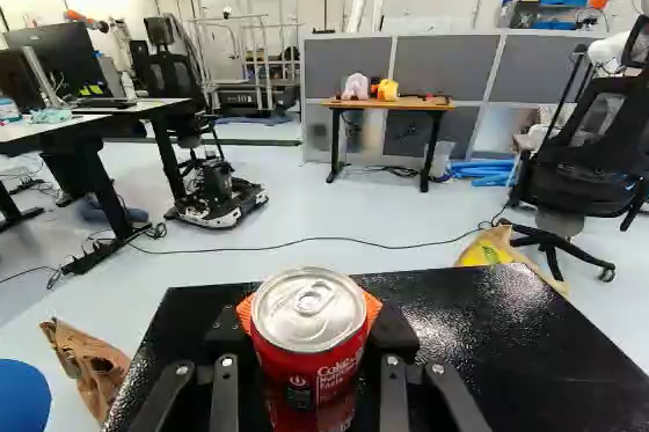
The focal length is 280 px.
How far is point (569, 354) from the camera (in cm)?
25.8
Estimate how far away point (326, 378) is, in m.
0.131
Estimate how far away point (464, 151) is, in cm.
277.3
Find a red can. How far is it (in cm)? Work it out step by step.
Location: (308, 312)
Endpoints: (294, 270), (331, 398)
Apparent size = √((331 − 294)² + (398 − 270)²) = 133 px
Physical size ≈ 6.8 cm
Depth = focal length × physical size / apparent size = 280 × 6.8 / 133 = 14.3 cm
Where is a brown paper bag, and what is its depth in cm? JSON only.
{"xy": [92, 363], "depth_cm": 79.2}
